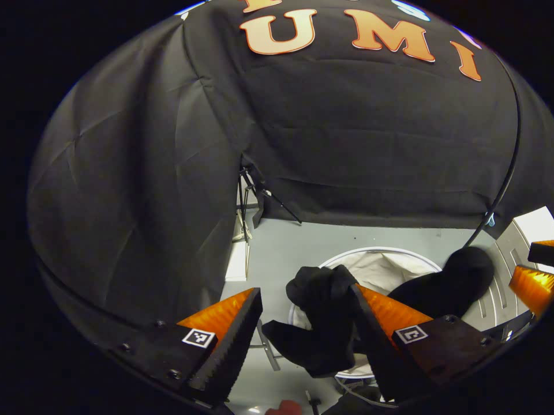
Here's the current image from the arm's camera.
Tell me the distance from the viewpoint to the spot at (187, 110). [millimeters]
Around 601 mm.
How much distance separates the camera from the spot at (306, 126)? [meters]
Around 0.680 m.
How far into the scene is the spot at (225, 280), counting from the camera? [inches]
Around 33.8 in.
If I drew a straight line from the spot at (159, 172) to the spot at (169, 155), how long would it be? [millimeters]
Around 85 mm.
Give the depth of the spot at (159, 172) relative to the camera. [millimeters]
Around 578 mm.
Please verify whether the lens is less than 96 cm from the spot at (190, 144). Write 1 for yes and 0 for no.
1
